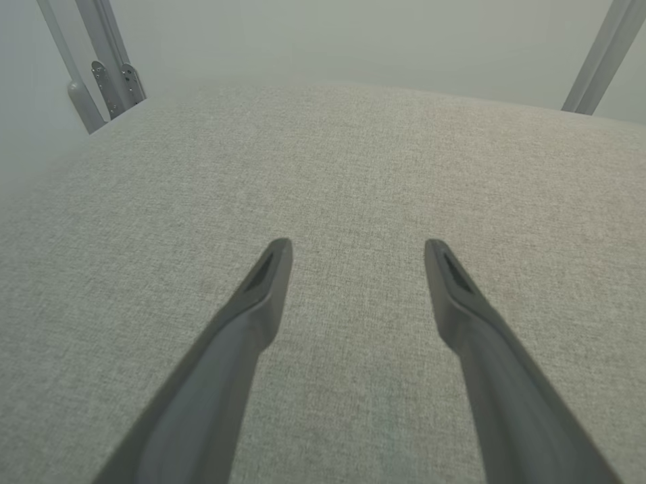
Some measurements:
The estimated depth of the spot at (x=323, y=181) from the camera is 9.3 inches.
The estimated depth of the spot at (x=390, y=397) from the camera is 5.6 inches.
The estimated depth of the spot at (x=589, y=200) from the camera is 8.6 inches.
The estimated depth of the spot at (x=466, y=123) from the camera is 11.9 inches.
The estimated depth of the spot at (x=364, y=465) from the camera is 5.1 inches.
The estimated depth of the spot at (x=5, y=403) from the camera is 5.8 inches.
